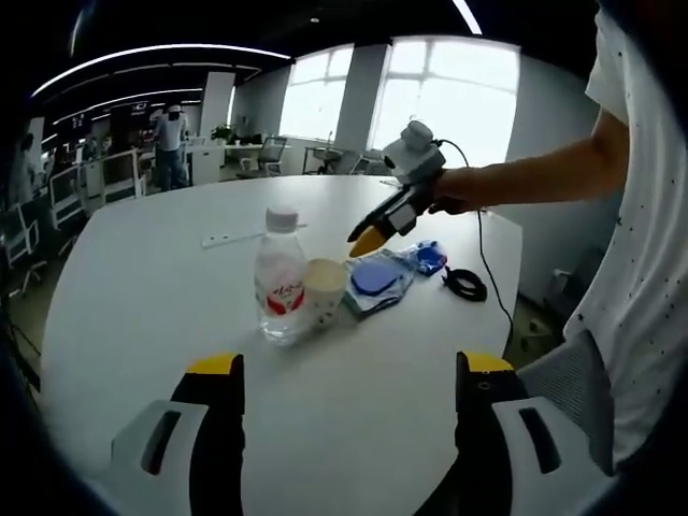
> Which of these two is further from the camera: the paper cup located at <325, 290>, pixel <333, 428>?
The paper cup located at <325, 290>
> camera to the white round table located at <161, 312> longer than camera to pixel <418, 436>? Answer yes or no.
Yes
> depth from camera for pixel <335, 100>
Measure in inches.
115.3 inches
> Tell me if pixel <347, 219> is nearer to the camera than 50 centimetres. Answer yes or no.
No
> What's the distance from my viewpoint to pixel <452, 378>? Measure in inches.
10.3 inches
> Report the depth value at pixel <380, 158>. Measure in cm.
269.5 centimetres
